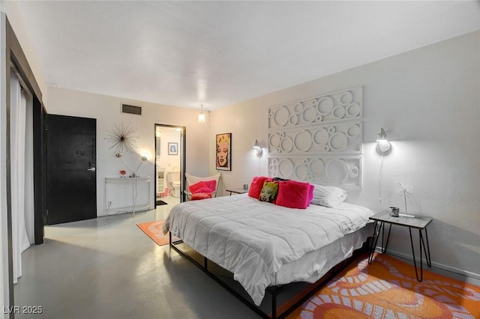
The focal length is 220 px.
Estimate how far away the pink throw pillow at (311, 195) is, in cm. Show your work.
Endpoints: (310, 184), (308, 206)
Physical size ≈ 33.3 cm
Apparent size = sqrt((310 - 308)^2 + (206 - 184)^2) = 22 px
Distance = focal length * physical size / apparent size = 220 * 33.3 / 22 = 333.0 cm
